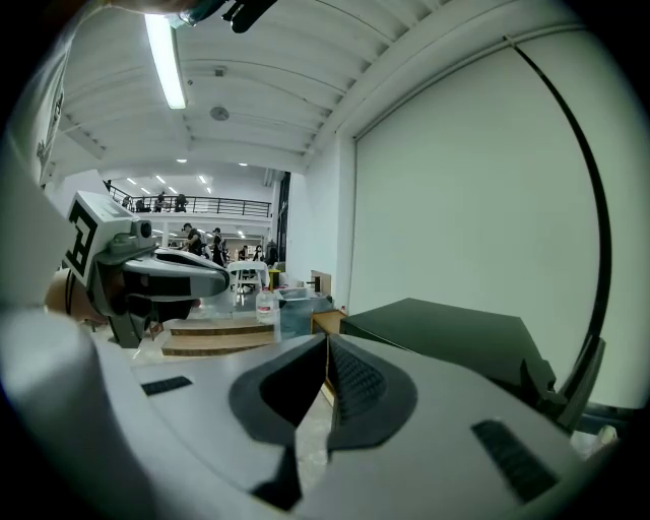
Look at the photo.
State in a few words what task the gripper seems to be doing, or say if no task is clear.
no clear task; gripper holds nothing
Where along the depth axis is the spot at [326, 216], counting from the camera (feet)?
5.8 feet.
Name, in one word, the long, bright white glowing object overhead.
light
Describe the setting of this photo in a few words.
a large white indoor workspace
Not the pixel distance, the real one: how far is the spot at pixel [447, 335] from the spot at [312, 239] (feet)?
6.5 feet.
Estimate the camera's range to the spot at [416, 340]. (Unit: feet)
0.8 feet.
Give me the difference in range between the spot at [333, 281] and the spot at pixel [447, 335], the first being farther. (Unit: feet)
4.3 feet.
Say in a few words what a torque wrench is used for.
tightening bolts to a set torque
